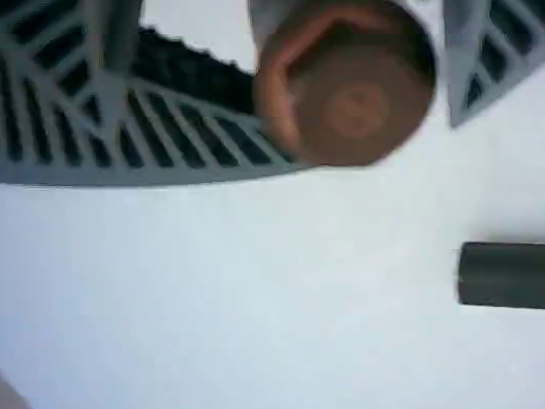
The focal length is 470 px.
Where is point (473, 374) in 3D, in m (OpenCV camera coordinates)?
(0.110, 0.093, 0.257)

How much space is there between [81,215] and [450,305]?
215 millimetres

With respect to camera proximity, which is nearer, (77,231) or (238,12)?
(77,231)

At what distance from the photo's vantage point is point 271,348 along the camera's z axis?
23.2 cm

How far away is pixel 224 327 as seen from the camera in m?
0.232

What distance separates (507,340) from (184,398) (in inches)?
7.51

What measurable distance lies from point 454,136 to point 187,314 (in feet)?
0.849

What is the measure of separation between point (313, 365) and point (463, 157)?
0.709ft

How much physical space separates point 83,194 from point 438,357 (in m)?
0.211

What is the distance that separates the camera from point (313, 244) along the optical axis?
0.275 meters

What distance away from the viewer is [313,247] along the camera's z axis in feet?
0.899

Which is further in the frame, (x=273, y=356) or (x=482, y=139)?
(x=482, y=139)

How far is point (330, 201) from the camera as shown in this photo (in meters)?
0.298

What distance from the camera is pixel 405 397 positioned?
0.238 meters

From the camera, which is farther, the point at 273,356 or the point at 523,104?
the point at 523,104

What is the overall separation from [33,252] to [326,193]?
16.9 centimetres

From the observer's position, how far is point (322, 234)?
281 millimetres

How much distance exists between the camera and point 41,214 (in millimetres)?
237

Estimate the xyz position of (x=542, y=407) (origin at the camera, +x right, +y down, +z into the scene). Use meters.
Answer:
(0.149, 0.112, 0.257)

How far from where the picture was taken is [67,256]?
229 mm

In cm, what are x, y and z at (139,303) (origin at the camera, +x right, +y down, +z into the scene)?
(-6.4, 4.7, 22.6)
